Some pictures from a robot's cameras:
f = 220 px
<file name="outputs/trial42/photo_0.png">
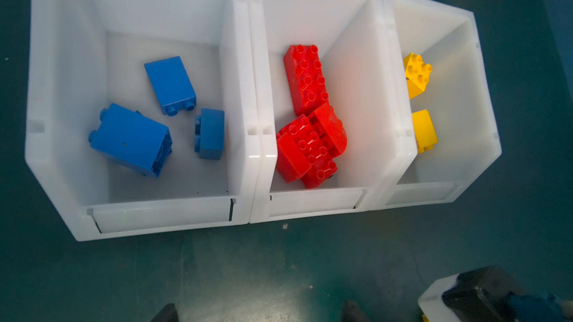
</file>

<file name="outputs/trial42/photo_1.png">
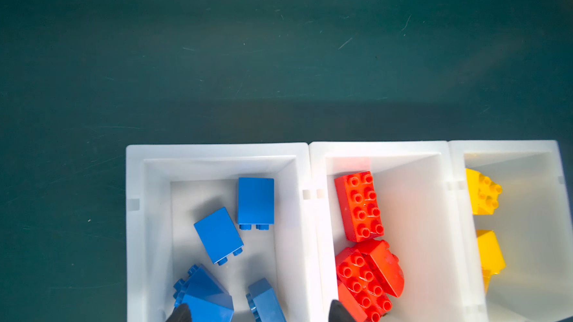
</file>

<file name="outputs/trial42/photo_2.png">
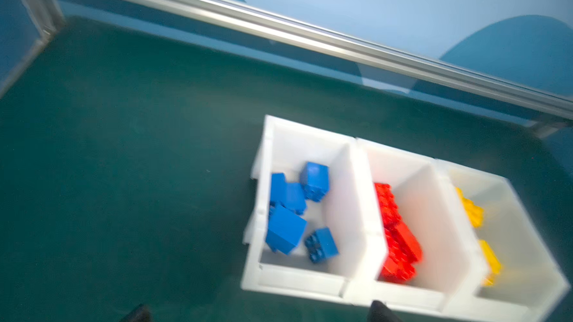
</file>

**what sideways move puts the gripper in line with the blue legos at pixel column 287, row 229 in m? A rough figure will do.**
0.03 right

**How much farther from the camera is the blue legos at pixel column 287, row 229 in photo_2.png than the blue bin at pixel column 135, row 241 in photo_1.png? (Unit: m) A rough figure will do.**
0.10

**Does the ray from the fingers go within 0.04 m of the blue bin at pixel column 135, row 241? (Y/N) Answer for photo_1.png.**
N

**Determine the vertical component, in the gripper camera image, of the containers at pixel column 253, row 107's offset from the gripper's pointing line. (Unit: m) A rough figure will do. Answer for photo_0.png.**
0.06 up

